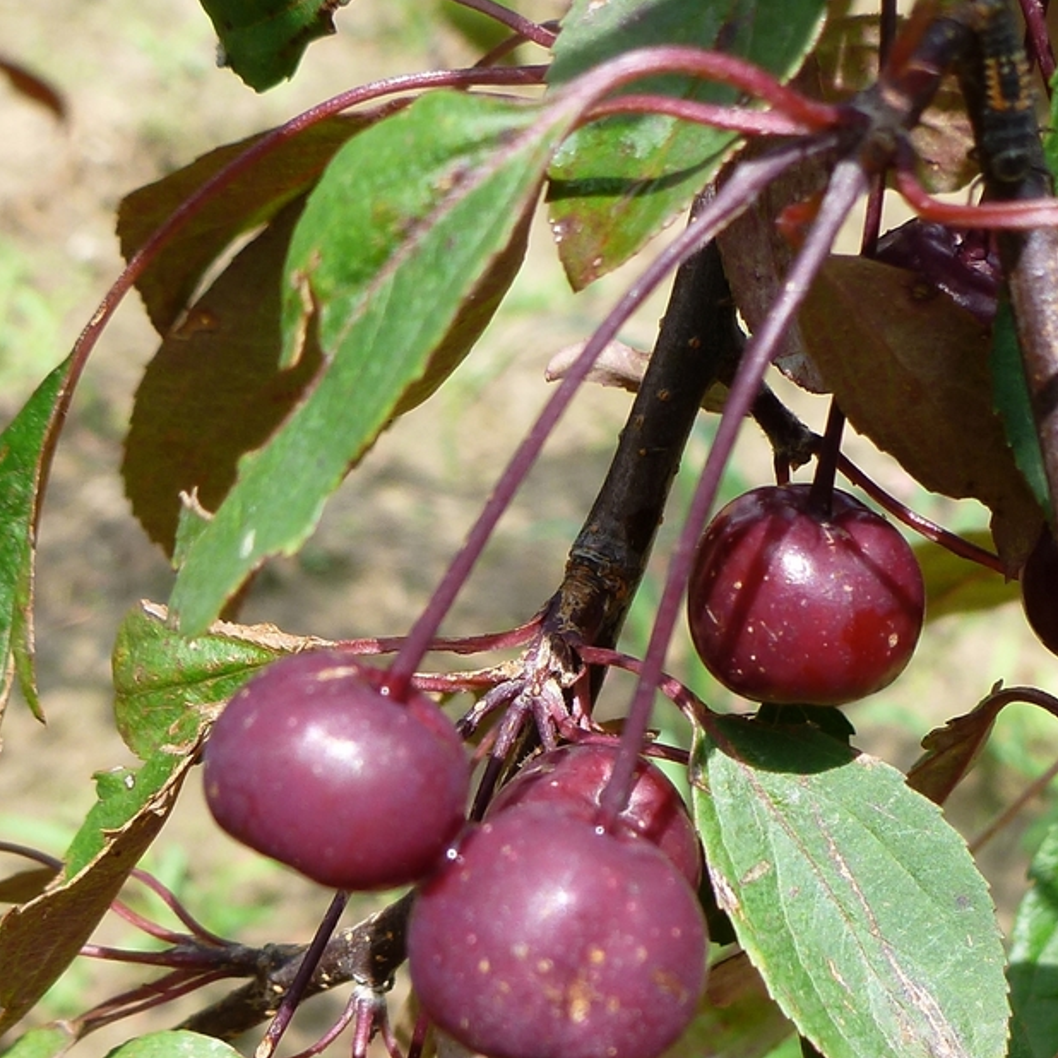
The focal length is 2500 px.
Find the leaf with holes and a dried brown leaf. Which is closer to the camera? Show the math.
Leaf with holes: at (375, 309), depth ≈ 13.6 cm
Dried brown leaf: at (921, 389), depth ≈ 17.1 cm
Compare the depths: 13.6 < 17.1
Closer: leaf with holes
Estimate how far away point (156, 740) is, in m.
0.181
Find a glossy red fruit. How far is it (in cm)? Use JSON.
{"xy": [560, 944], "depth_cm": 12.9}
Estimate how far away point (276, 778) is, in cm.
13.0
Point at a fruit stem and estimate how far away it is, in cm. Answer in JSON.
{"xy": [718, 461], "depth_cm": 13.4}
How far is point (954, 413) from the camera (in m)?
0.171
